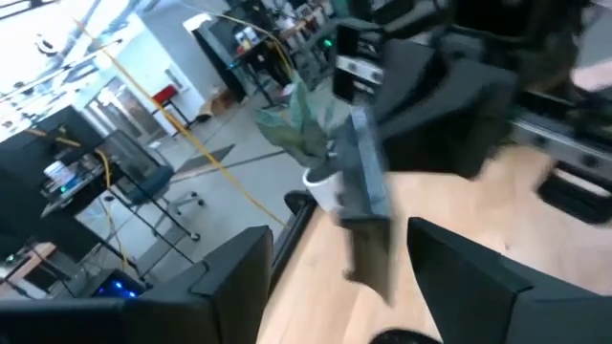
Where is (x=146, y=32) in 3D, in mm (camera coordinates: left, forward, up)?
(2885, 5477, 2552)

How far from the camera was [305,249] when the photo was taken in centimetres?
54.5

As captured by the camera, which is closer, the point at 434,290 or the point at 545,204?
the point at 434,290

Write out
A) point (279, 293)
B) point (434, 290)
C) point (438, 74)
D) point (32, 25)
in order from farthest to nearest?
point (32, 25) > point (279, 293) > point (438, 74) > point (434, 290)

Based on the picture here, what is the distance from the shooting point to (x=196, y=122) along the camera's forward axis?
6611 mm

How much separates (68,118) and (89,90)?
3.422m

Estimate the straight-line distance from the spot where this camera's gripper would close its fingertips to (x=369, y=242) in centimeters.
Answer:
1.6

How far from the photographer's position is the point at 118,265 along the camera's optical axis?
2.625 metres

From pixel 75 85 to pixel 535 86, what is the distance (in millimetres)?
6146

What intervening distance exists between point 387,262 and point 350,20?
0.171 meters

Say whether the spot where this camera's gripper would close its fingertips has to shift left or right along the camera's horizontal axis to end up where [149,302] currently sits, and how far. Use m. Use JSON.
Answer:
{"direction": "left", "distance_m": 0.032}

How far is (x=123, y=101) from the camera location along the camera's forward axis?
5497mm

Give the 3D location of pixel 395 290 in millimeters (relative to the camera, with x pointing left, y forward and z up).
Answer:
(-110, 389, -147)

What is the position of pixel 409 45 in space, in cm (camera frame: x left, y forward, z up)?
(-5.5, 16.7, 7.0)

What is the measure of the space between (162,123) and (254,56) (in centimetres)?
288.2

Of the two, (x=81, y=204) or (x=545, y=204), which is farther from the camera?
(x=81, y=204)

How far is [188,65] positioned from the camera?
18.755ft

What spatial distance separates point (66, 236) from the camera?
7.737 feet

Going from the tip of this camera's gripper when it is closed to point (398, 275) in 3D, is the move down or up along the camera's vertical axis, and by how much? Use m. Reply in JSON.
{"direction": "down", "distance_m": 0.113}

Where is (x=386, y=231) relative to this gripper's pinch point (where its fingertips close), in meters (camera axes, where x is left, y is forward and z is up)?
(-0.014, -0.015, 0.002)

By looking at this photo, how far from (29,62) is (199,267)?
6.020 m

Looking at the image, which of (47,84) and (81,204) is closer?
(81,204)

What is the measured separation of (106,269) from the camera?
2106 mm

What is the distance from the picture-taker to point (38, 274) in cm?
193.3

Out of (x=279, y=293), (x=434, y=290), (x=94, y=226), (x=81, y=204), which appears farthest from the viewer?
(x=94, y=226)

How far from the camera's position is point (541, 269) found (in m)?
0.317

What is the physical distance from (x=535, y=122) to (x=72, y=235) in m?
3.021
